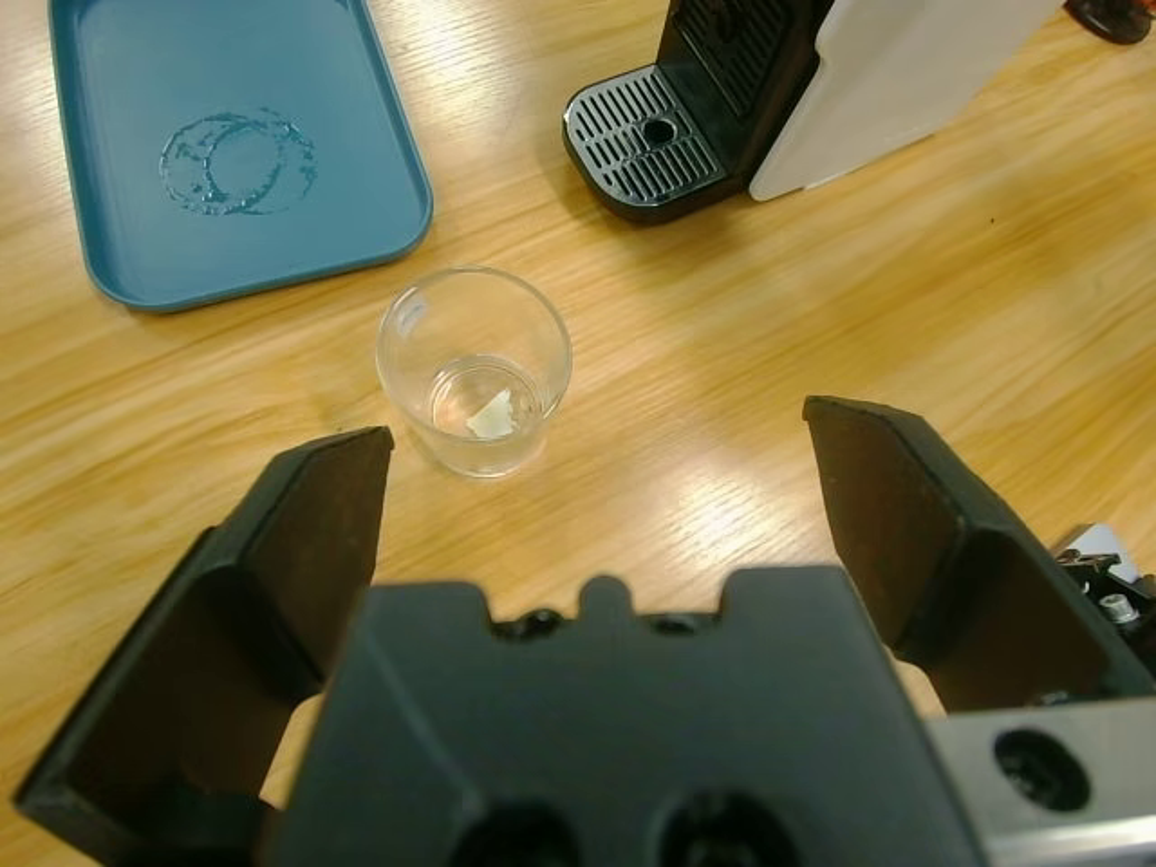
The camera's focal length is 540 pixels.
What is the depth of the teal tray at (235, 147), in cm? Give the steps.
Real span ~ 17.2 cm
Edges: (70, 162), (399, 107)
Span in pixels = sqrt((399 - 70)**2 + (162 - 107)**2) = 334 px
Depth = focal length * real span / span in pixels = 540 * 17.2 / 334 = 27.8 cm
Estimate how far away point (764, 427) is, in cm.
30.6
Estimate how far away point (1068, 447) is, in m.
0.338
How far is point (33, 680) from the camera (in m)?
0.224
